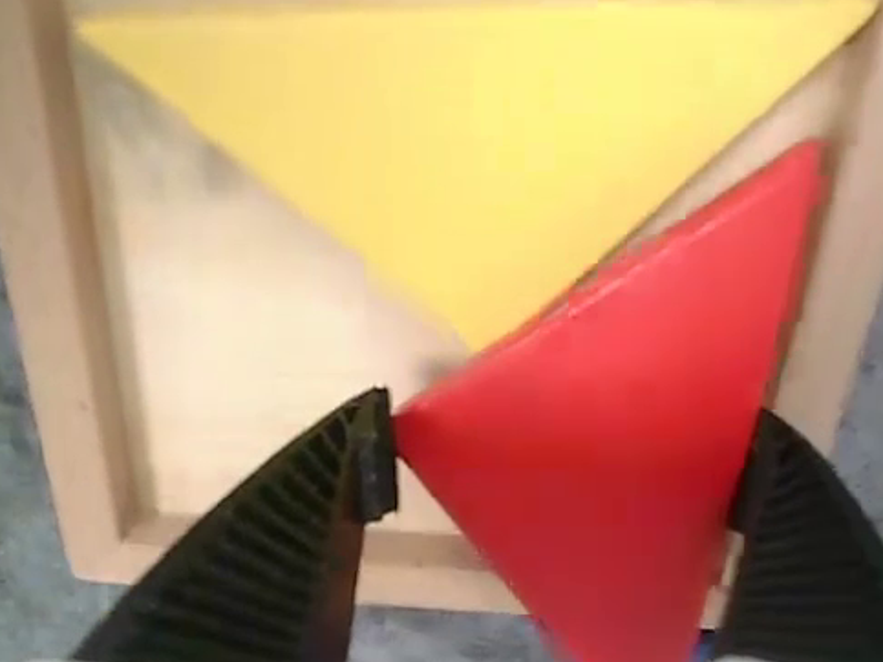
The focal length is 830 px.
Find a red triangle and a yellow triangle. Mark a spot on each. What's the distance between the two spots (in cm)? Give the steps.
Red triangle: at (584, 447), depth ≈ 11.6 cm
Yellow triangle: at (487, 145), depth ≈ 11.7 cm
Offset in the image plane ≈ 4.4 cm
Depth offset = 11.7 - 11.6 = 0.1 cm
Distance = √(offset in the image plane² + depth offset²) = √(4.4² + 0.1²) = 4.4 cm
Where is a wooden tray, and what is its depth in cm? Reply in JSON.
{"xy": [181, 352], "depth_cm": 13.6}
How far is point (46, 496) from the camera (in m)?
0.150
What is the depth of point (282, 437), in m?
0.143
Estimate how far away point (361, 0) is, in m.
0.113
